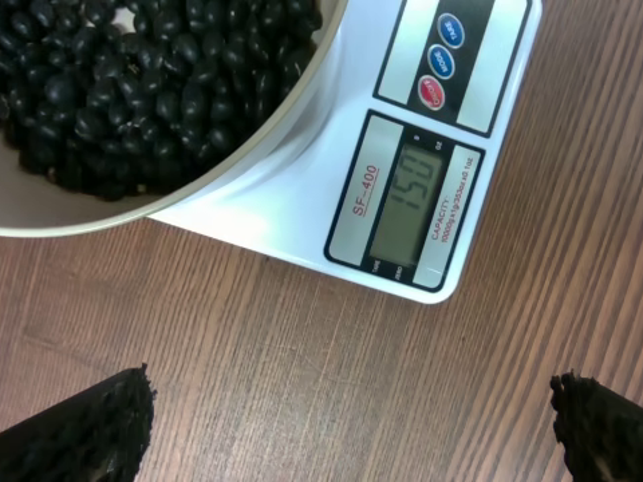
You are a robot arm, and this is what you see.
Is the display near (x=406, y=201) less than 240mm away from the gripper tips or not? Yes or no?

Yes

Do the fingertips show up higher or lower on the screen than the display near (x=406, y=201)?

Lower

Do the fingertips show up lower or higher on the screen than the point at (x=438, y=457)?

Higher

